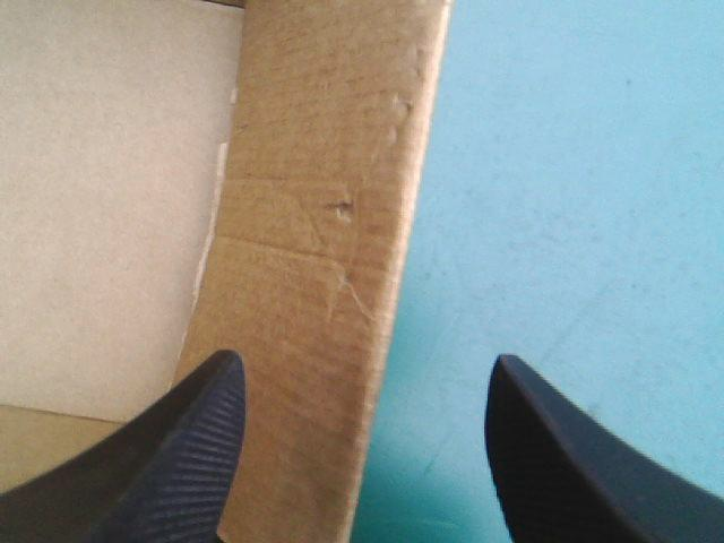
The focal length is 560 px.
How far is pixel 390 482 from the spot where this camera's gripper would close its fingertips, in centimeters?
12.5

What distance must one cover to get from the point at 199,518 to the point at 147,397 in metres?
0.143

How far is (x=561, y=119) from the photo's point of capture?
233mm

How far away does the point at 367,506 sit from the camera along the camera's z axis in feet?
0.748

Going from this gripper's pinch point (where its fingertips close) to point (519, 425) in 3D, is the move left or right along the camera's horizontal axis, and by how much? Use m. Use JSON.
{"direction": "right", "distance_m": 0.027}

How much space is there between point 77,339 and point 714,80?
0.924ft

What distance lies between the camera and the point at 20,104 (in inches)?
8.79

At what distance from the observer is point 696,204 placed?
23.6cm

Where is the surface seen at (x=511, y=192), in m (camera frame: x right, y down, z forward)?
(0.063, -0.022, 0.232)

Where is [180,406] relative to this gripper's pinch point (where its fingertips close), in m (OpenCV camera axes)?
(-0.031, -0.006, -0.030)

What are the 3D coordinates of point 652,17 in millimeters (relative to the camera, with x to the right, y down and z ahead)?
(121, -95, 235)

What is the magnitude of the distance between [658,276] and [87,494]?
231mm

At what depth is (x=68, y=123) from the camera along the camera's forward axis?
224 millimetres

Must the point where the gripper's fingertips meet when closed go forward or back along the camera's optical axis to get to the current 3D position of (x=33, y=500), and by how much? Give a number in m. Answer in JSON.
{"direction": "back", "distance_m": 0.056}

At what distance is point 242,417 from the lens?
0.119 metres

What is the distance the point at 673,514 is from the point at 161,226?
0.201 meters

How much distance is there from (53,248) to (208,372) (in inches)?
5.98

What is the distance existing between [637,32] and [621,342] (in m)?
0.129

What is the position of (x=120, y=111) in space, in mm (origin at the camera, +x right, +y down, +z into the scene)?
(-96, -54, 225)

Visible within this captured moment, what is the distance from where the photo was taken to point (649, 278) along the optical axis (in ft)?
0.772

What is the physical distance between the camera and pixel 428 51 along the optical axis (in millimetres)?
128

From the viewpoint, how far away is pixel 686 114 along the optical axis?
0.774ft
